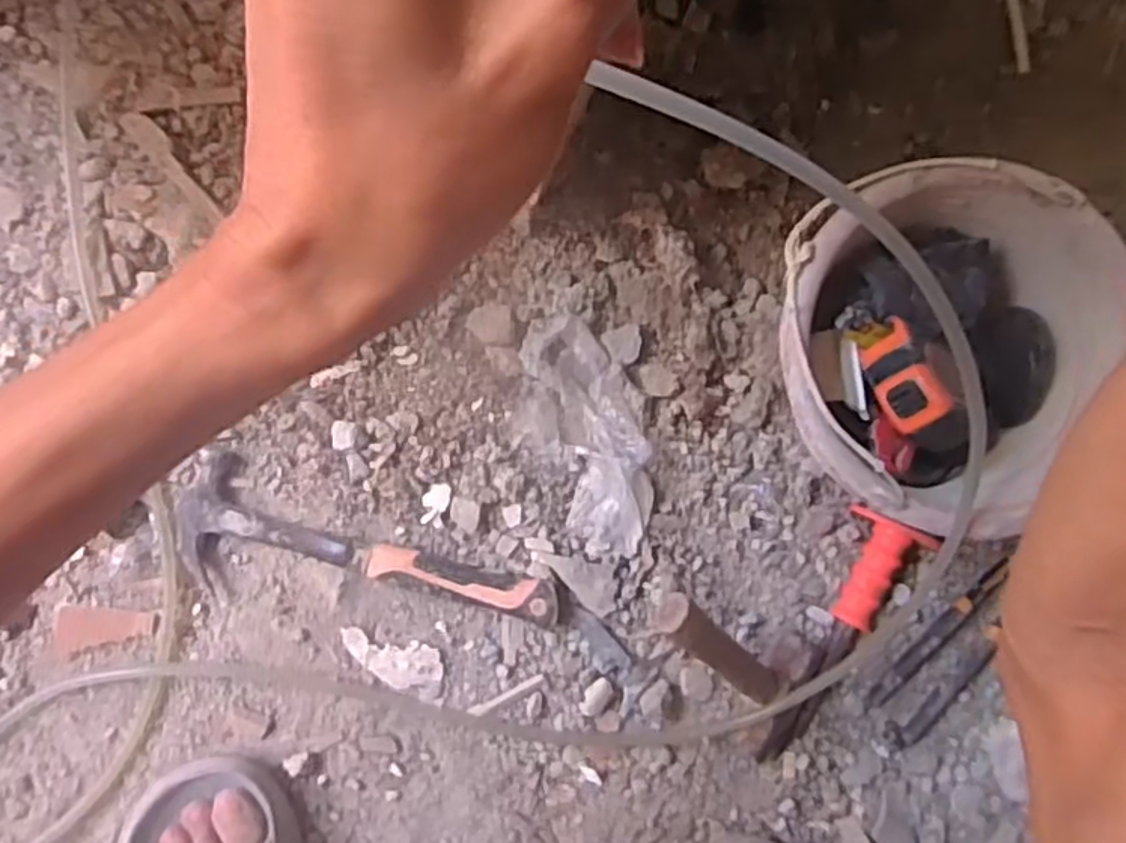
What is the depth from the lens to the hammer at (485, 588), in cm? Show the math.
Edge pixels: (192, 482), (551, 627)
Physical size parallel to the image plane ≈ 29.2 cm
Apparent size = √((551 - 192)² + (627 - 482)²) = 387 px
Focal length ≈ 850 px
Distance = focal length × physical size / apparent size = 850 × 29.2 / 387 = 64.1 cm
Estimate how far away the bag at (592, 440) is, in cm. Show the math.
Edge pixels: (537, 323), (637, 552)
Physical size parallel to the image plane ≈ 19.7 cm
Apparent size = √((637 - 537)² + (552 - 323)²) = 250 px
Distance = focal length × physical size / apparent size = 850 × 19.7 / 250 = 67.0 cm
